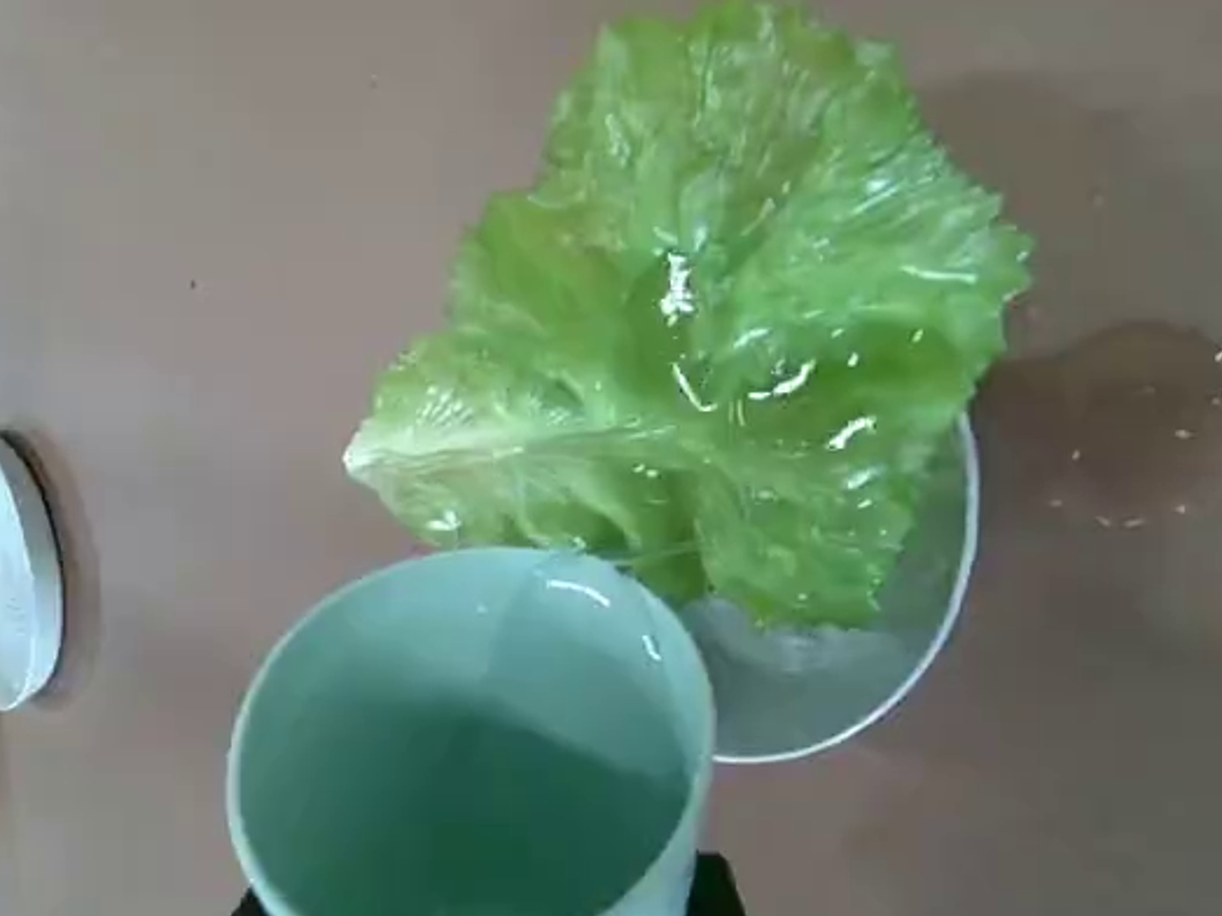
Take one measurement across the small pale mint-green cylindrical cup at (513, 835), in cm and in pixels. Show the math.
Actual size ≈ 6.0 cm
Edge pixels: (232, 835), (699, 835)
Size in the image = 699 - 232 = 467 px
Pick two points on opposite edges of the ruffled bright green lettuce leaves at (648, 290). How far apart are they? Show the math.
Actual size ≈ 10.6 cm
Edge pixels: (485, 212), (946, 433)
Size in the image = √((946 - 485)² + (433 - 212)²) = 511 px
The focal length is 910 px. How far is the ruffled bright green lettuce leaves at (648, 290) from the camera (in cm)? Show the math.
Depth = focal length × actual size / size in the image = 910 × 10.6 / 511 = 18.9 cm
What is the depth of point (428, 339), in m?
0.21
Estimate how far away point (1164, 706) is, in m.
0.19
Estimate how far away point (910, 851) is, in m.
0.23
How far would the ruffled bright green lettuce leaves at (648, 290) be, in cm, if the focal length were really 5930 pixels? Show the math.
Depth = focal length × actual size / size in the image = 5930 × 10.6 / 511 = 123.0 cm
